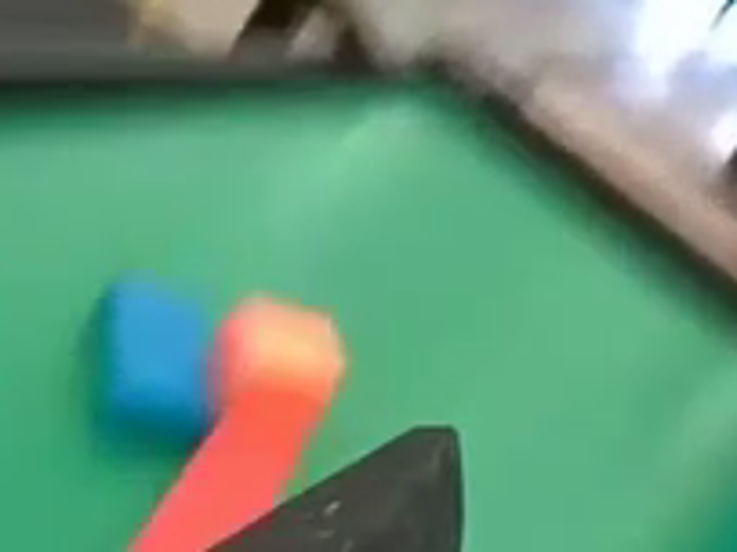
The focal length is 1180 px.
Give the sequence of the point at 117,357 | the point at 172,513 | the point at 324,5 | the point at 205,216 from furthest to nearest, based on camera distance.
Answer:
1. the point at 324,5
2. the point at 205,216
3. the point at 117,357
4. the point at 172,513

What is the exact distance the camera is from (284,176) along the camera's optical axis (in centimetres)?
57.1

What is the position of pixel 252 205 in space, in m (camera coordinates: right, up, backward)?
(-0.047, 0.030, -0.533)

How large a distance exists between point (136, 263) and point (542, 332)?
0.202m

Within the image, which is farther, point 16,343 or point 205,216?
point 205,216

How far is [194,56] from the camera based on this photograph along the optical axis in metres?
0.597

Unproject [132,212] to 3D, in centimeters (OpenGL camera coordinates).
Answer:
(-8.5, 2.4, -47.9)

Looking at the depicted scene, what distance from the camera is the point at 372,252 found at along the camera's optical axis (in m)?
0.548

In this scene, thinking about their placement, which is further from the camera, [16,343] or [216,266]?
[216,266]

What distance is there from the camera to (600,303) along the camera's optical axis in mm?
633

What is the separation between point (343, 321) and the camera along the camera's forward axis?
1.598 ft

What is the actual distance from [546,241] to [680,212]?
134mm

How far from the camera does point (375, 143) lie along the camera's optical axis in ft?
2.167

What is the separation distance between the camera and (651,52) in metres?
4.237

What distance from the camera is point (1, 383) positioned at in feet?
1.204

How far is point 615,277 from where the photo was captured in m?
0.674

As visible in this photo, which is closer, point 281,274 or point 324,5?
point 281,274

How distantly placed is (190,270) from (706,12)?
4127mm

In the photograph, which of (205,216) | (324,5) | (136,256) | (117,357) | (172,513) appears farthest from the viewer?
(324,5)

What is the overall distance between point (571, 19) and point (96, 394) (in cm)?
424.7

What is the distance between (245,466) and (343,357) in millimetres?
120

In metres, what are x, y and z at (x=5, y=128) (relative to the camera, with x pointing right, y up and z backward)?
(-0.131, 0.055, -0.486)

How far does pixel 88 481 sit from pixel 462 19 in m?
3.802
